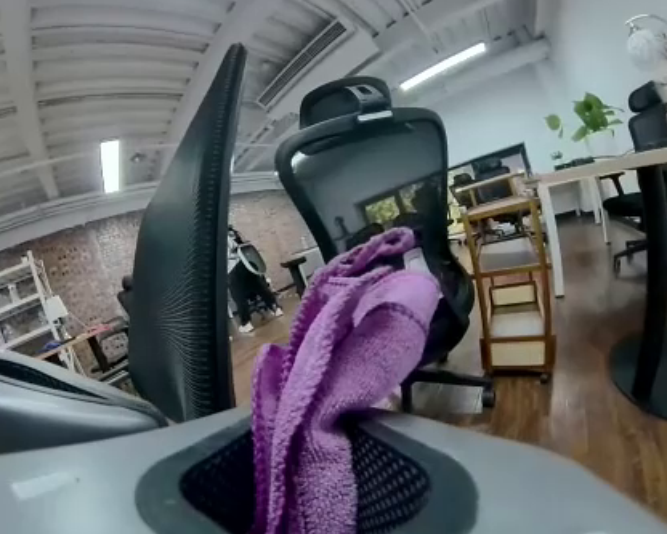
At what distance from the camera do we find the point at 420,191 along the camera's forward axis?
0.679 metres

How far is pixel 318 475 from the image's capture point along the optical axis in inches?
2.38

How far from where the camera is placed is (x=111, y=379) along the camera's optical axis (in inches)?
13.84

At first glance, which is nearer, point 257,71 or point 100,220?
point 257,71

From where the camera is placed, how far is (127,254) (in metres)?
3.071

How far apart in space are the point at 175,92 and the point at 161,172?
149.6 centimetres

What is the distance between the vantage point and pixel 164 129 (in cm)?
261.5

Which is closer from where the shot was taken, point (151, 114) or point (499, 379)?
point (499, 379)

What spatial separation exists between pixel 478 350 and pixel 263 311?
9.354 feet

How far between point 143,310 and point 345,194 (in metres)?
0.520

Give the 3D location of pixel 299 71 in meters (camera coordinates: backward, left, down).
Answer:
(-2.284, 0.329, -2.165)

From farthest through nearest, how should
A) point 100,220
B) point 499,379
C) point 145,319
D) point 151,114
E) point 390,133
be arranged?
point 100,220 > point 151,114 > point 499,379 > point 390,133 > point 145,319

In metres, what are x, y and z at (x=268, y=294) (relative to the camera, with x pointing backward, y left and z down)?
(-3.158, 0.872, 0.363)

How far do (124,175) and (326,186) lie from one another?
166.81 inches

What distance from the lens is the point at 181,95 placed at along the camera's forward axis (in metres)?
2.223

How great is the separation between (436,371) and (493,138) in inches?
168.71

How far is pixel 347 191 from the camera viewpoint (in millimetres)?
623

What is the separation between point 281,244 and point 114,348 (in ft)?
12.553

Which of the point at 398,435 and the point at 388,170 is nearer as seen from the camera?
the point at 398,435

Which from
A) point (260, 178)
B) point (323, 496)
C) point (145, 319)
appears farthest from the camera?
point (260, 178)

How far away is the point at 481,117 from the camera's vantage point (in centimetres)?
343.0

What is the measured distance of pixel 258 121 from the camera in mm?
3485

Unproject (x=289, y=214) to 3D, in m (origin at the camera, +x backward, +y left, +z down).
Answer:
(-5.778, 1.057, -1.298)
